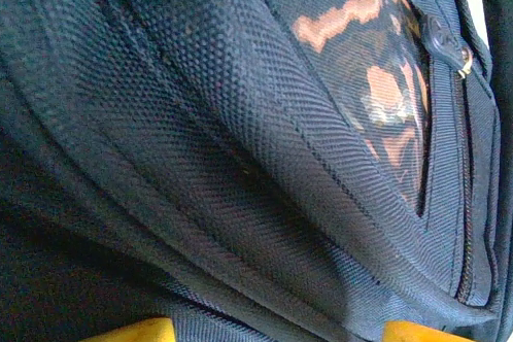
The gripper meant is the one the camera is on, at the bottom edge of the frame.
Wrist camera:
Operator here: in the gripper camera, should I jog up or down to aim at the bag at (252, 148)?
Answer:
up
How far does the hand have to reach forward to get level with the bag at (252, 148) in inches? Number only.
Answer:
0.3
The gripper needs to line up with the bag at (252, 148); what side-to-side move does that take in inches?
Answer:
left: 0.2
